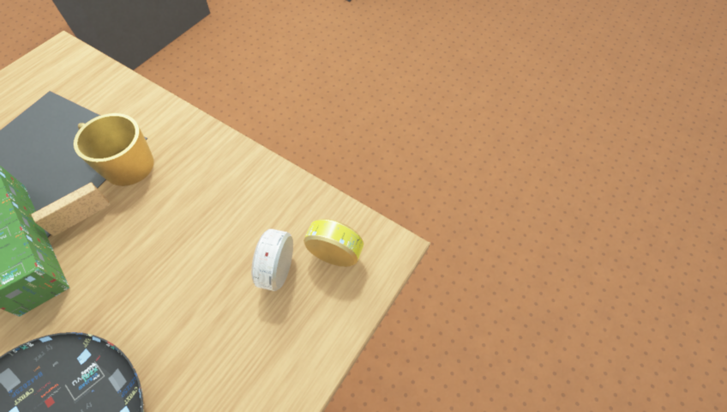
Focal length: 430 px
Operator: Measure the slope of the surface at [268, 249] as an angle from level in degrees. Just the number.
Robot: 4
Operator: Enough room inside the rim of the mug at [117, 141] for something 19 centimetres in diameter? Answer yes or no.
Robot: no
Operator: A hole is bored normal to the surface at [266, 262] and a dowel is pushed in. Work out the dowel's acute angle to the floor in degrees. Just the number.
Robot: 62
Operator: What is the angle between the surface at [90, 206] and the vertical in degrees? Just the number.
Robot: 0
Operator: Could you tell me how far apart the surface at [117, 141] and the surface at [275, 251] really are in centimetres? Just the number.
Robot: 39
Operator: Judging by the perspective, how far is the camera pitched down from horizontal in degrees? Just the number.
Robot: 59
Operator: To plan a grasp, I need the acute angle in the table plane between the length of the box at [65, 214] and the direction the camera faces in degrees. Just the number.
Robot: 49
